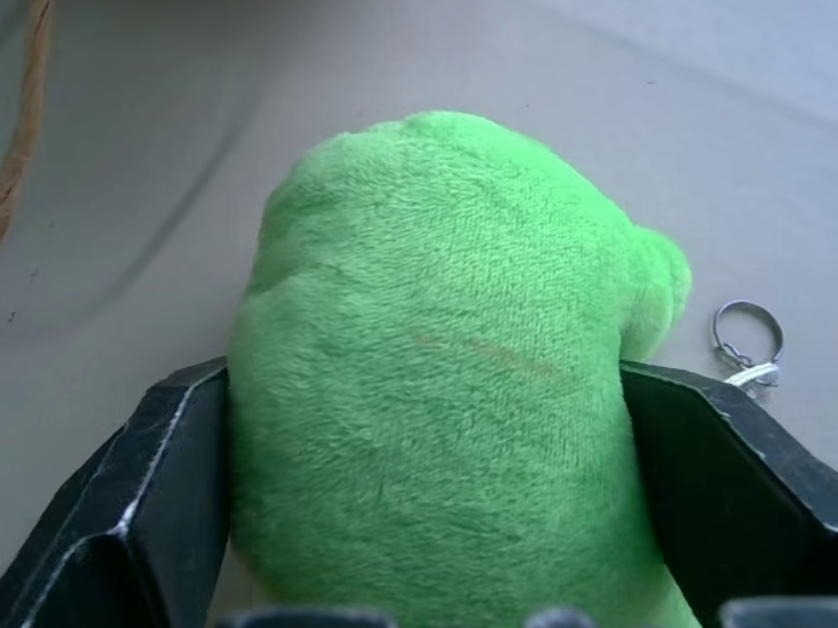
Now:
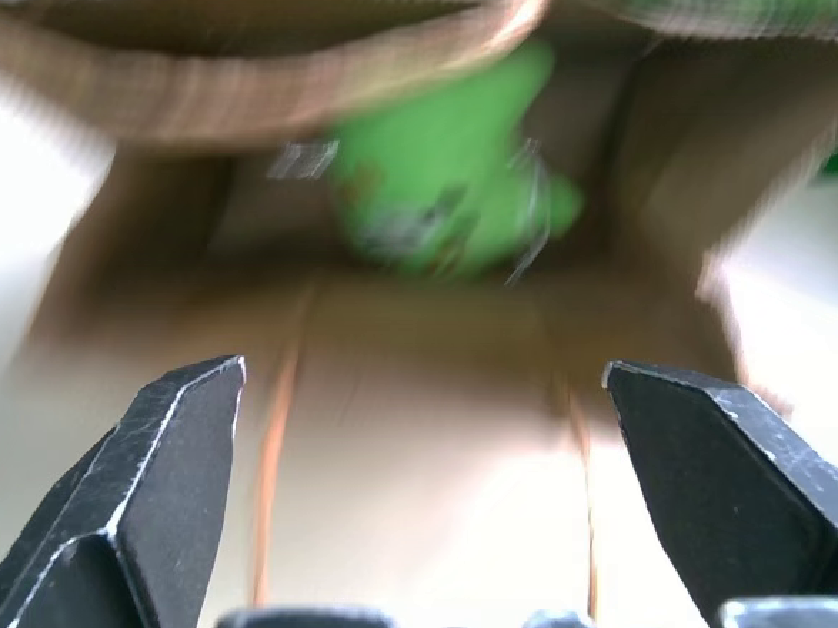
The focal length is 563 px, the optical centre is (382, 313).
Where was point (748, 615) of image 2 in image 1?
on the gripper
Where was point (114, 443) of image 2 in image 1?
on the gripper
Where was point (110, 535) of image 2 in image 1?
on the gripper
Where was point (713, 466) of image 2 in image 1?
on the gripper
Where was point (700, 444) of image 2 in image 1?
on the gripper
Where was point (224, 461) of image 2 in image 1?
on the gripper
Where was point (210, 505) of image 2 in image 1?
on the gripper
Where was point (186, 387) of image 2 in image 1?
on the gripper
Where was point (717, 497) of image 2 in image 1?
on the gripper
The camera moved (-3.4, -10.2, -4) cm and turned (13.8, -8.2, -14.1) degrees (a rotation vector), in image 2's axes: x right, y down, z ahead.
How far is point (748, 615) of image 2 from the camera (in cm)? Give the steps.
Same point in image 1: it moves with the camera, so can't triangulate
Estimated depth ≈ 5.2 cm
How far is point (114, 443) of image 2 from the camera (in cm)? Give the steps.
Same point in image 1: it moves with the camera, so can't triangulate
Estimated depth ≈ 6.7 cm
